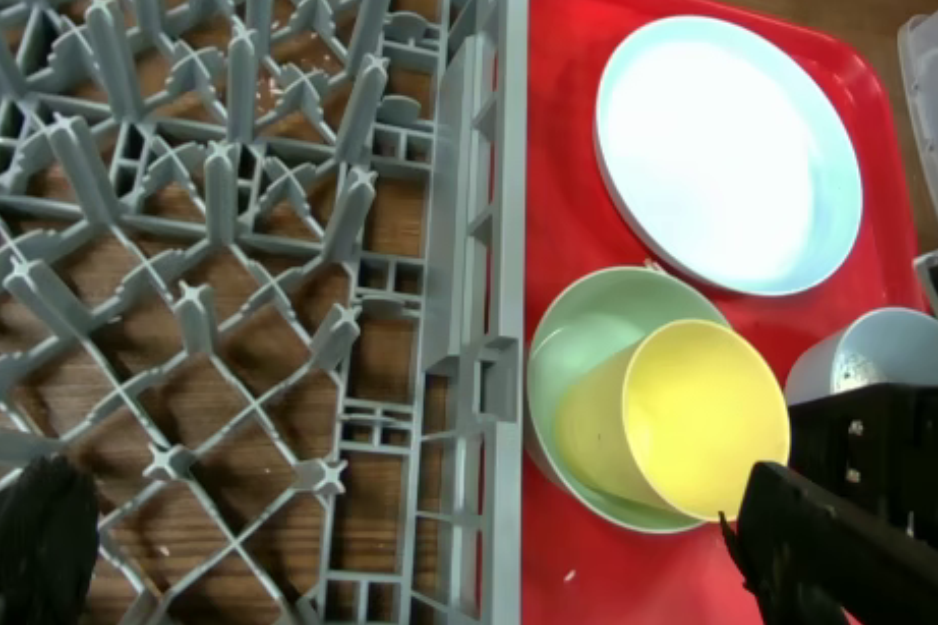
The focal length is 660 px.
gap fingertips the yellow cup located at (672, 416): 9.8in.
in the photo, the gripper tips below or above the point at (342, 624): Above.
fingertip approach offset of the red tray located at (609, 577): 5.7in.
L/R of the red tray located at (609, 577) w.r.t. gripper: Right.
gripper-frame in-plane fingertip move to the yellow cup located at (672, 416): Right 4.7in and down 5.0in.
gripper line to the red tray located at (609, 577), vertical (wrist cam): Down 7.9in.
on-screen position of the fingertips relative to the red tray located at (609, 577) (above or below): Above.
